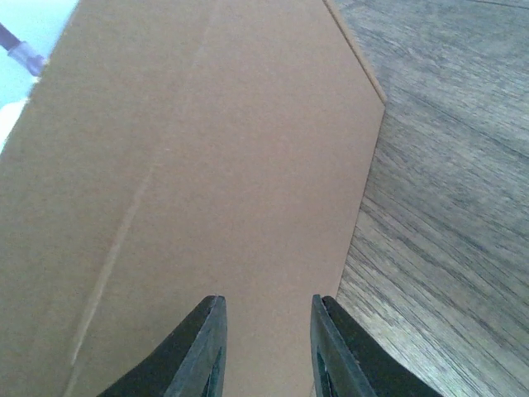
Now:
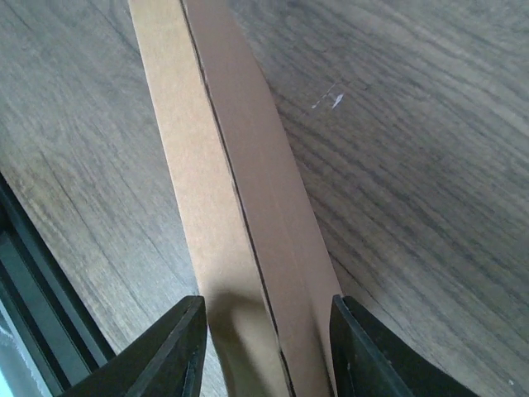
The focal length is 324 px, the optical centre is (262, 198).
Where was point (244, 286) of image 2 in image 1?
moved
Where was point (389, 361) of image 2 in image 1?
on the gripper
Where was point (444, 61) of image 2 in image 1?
[421, 269]
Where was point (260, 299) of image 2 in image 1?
moved
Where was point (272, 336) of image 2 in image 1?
moved
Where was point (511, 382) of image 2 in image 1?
out of view
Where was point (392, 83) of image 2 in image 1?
[354, 292]
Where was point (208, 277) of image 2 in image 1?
moved
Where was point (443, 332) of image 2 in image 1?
out of view
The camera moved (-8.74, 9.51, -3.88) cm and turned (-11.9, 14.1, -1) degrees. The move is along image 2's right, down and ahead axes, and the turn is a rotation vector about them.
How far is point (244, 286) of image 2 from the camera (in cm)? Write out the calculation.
Same point in image 1: it moved, so can't triangulate
Estimated depth ≈ 9.0 cm
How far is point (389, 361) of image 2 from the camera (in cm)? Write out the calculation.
Same point in image 1: it moves with the camera, so can't triangulate
Estimated depth ≈ 6.0 cm
